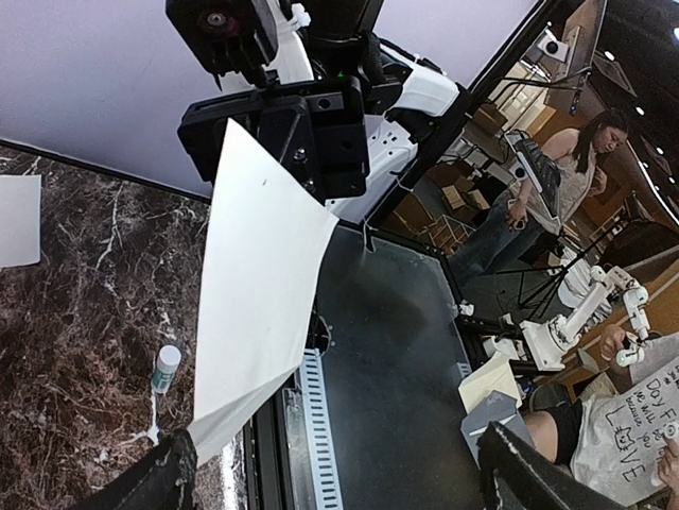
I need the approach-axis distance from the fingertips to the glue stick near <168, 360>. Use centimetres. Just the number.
20.0
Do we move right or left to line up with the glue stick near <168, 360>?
left
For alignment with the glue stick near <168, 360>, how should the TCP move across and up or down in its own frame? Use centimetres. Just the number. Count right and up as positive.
-16.8, -14.5
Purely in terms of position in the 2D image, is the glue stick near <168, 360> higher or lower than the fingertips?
higher
